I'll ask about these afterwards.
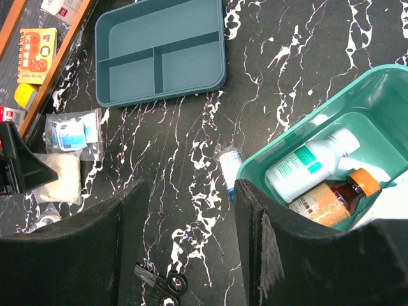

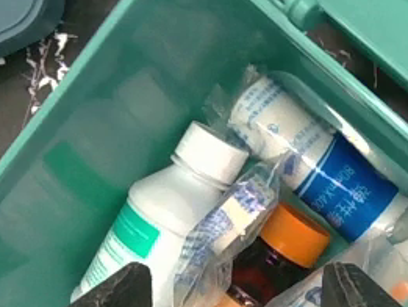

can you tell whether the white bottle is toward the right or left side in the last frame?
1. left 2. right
2
